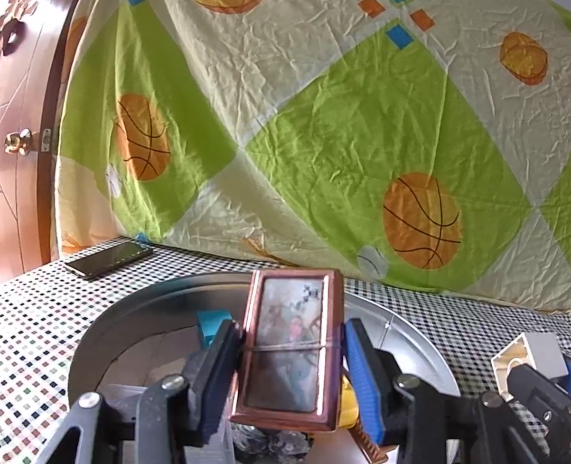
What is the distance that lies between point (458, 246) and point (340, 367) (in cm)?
44.0

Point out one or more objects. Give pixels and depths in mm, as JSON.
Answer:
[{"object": "metal basin", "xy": [417, 346], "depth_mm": 220}, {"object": "copper-framed case", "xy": [292, 348], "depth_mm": 109}]

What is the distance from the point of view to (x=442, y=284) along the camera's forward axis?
47.2 cm

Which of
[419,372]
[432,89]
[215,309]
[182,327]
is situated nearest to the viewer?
[419,372]

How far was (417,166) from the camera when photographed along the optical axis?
42.3cm

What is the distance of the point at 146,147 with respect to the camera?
0.473 m

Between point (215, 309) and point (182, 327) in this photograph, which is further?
point (215, 309)

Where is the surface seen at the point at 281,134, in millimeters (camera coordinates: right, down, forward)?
(-7, -156, 446)

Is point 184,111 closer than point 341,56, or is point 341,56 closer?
point 341,56

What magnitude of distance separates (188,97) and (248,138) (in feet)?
0.460

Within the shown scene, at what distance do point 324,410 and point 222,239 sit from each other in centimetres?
44.4

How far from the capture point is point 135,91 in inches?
17.63

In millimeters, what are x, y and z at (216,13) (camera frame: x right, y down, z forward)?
(-123, -394, 402)

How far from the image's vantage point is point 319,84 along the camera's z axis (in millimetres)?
415

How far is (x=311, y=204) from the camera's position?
0.475m

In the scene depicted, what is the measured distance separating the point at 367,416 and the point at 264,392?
4.2 centimetres

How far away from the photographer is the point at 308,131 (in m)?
0.437

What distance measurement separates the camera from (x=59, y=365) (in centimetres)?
18.4
